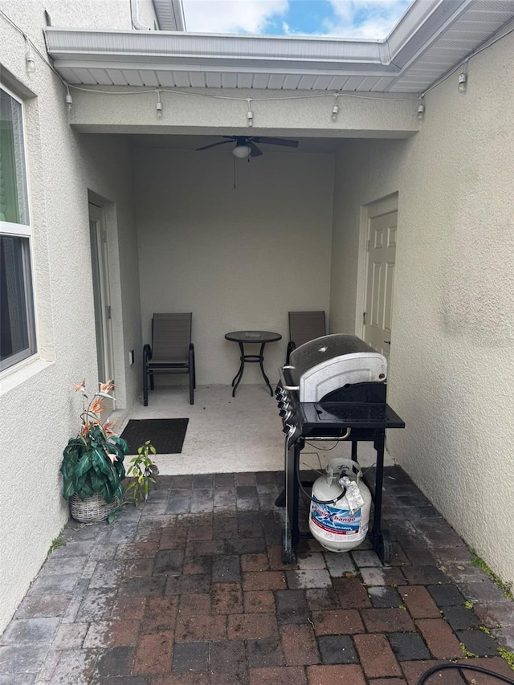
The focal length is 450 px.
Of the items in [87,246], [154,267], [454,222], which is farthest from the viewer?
[154,267]

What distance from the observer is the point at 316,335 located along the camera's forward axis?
546 cm

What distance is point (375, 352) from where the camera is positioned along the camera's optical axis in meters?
2.26

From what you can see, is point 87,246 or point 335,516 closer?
point 335,516

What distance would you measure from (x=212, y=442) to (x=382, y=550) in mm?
1865

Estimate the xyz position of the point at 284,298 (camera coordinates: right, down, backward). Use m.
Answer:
(0.35, -0.55, -5.59)

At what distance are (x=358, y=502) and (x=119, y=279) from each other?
3.15 m

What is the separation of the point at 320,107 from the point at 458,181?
1.01 metres

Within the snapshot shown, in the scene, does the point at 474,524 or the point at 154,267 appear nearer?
the point at 474,524

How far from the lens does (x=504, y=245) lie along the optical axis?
6.97 feet

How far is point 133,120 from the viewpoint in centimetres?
283

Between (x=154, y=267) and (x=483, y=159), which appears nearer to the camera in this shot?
(x=483, y=159)

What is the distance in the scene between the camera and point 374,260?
4090 millimetres

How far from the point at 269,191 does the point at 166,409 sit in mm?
2828

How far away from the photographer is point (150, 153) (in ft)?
16.9

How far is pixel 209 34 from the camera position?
2.36m

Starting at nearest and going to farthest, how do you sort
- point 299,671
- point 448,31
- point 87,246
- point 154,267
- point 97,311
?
point 299,671
point 448,31
point 87,246
point 97,311
point 154,267

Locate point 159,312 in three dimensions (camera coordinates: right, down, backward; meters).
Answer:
(-1.19, -0.36, -5.44)

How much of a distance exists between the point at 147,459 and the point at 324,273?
11.5 ft

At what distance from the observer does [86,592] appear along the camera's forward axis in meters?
2.09

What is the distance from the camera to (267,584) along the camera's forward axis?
2145 mm

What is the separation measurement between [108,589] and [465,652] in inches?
61.6

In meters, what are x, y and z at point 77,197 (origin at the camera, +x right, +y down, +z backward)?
(-1.20, -0.97, -2.99)
